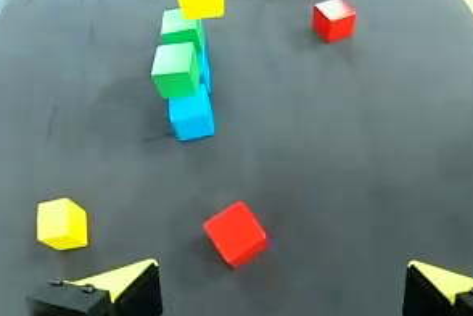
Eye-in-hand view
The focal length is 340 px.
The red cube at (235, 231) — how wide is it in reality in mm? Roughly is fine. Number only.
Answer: 29
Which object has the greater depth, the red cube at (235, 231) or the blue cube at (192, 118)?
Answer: blue cube
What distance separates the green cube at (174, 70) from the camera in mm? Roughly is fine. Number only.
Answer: 230
